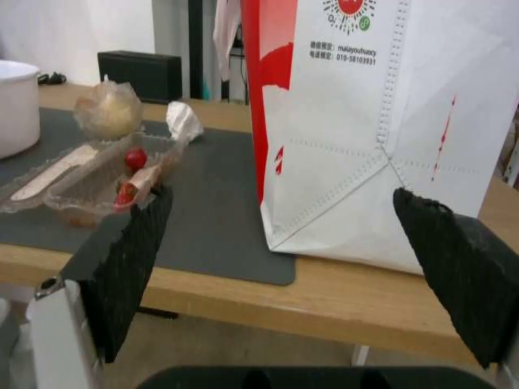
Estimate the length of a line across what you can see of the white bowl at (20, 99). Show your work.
Physical size ≈ 15.8 cm
Endpoints: (20, 62), (20, 151)
Apparent size = 151 - 62 = 89 px
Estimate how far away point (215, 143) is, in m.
0.533
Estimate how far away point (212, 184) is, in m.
0.400
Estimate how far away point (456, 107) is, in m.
0.230
